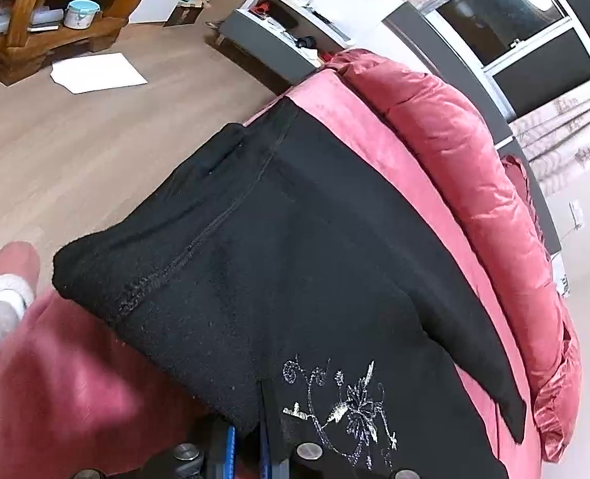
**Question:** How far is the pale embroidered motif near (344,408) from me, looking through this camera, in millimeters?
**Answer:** Depth: 151 millimeters.

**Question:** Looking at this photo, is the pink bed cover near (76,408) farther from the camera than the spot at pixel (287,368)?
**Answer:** No

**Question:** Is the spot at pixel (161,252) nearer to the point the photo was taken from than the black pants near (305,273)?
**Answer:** Yes

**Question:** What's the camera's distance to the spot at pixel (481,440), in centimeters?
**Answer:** Approximately 24.6 centimeters.

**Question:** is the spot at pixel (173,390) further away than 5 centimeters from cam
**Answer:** Yes

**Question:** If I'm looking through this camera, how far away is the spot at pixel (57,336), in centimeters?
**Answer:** Its depth is about 9.5 centimeters.

